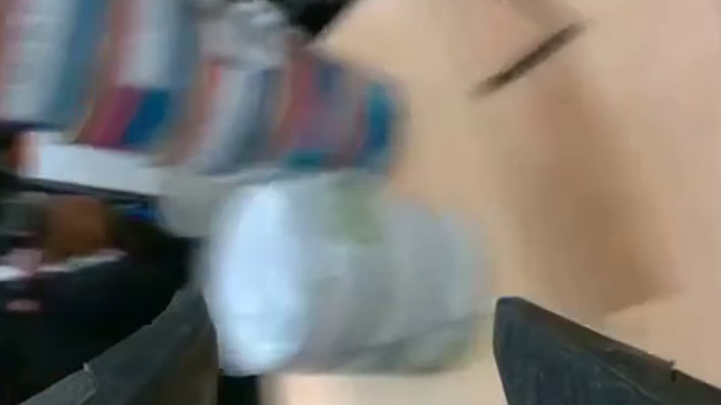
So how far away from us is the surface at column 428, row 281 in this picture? 23.9 cm or so.
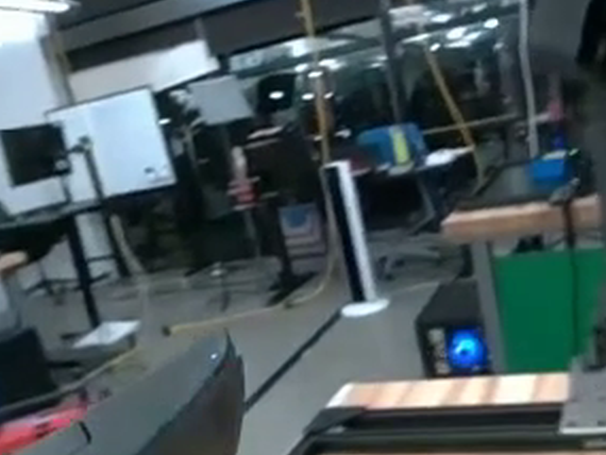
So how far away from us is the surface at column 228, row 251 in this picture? 557.0 cm or so.
